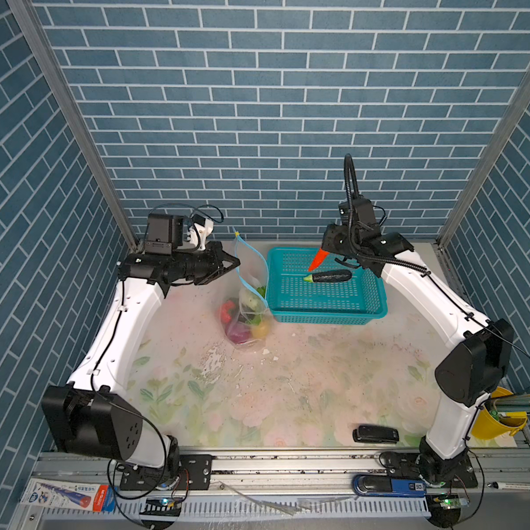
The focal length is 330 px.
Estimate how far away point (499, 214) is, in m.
0.969
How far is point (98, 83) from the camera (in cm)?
83.9
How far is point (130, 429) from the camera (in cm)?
45.4
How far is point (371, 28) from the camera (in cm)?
74.8
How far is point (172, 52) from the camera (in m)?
0.790
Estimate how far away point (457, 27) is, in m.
0.750
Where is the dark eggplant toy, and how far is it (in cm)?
(318, 278), 108.4 cm
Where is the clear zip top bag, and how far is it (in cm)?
(250, 322), 83.8 cm
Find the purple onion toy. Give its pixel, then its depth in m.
(238, 332), 0.918 m
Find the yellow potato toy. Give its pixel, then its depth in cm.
(262, 328), 91.2 cm
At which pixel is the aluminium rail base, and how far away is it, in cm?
(54, 474), 75.8 cm
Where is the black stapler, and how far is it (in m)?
(365, 433), 0.773 m
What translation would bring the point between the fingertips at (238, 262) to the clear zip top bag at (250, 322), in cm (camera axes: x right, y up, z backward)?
2.1, -15.2, -7.4
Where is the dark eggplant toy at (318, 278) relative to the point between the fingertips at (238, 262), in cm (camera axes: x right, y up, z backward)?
22.8, -4.6, -32.0
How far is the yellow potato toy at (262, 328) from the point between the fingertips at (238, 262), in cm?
24.0
